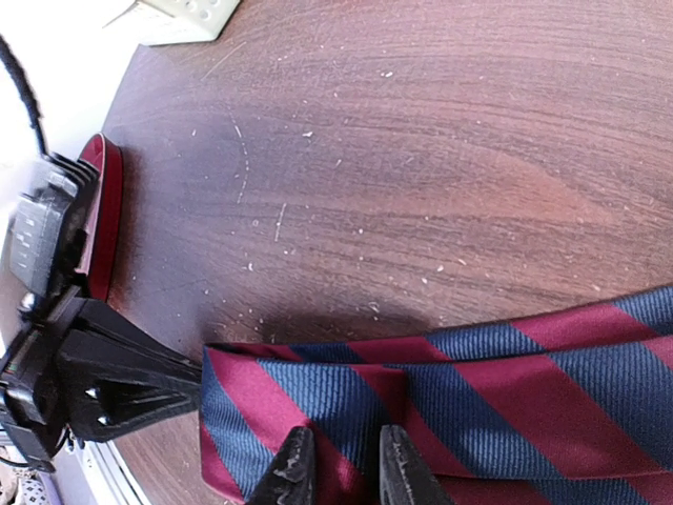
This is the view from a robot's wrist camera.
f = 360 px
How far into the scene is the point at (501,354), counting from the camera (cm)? 9.6 centimeters
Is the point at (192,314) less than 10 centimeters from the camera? no
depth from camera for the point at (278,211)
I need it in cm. 16.7 centimeters
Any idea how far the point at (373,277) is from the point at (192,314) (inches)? 4.8 inches
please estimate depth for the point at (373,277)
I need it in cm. 13.0 centimeters
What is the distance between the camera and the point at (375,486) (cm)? 8.4 centimeters
